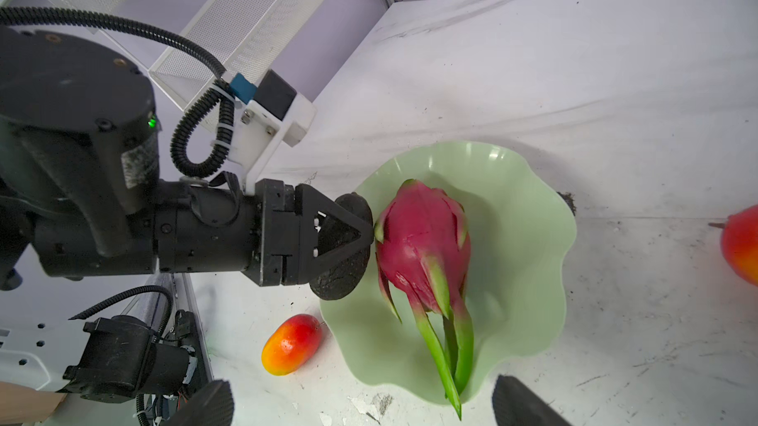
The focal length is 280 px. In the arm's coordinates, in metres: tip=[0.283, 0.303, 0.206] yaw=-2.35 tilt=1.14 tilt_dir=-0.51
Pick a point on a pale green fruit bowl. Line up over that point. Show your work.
Pale green fruit bowl: at (523, 229)
Going straight down, the gripper lands at: (472, 417)
Error right in the picture ≈ 0.078 m
Error up in the picture ≈ 0.122 m
Picture right, in the arm's axes = (cos(yaw), sin(yaw)) = (cos(-2.35), sin(-2.35)) = (-0.703, -0.711)
Picture up, in the arm's axes = (-sin(yaw), cos(yaw)) = (0.711, -0.703)
Move = error right · picture right + error up · picture up = 0.078 · (-0.703, -0.711) + 0.122 · (0.711, -0.703) = (0.032, -0.141) m
Goal = tip + move = (0.283, 0.303) + (0.032, -0.141) = (0.315, 0.162) m
Distance to move = √(0.032² + (-0.141)²) = 0.145 m
Lined up to begin with (within 0.02 m)? 0.145 ≥ 0.02, so no
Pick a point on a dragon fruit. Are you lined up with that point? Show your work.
Dragon fruit: at (423, 248)
Going straight down, the gripper lands at: (472, 417)
Error right in the picture ≈ 0.004 m
Error up in the picture ≈ 0.103 m
Picture right, in the arm's axes = (cos(yaw), sin(yaw)) = (cos(-2.35), sin(-2.35)) = (-0.703, -0.711)
Picture up, in the arm's axes = (-sin(yaw), cos(yaw)) = (0.711, -0.703)
Move = error right · picture right + error up · picture up = 0.004 · (-0.703, -0.711) + 0.103 · (0.711, -0.703) = (0.070, -0.075) m
Goal = tip + move = (0.283, 0.303) + (0.070, -0.075) = (0.353, 0.228) m
Distance to move = √(0.070² + (-0.075)²) = 0.103 m
Lined up (within 0.02 m)? 0.103 ≥ 0.02, so no
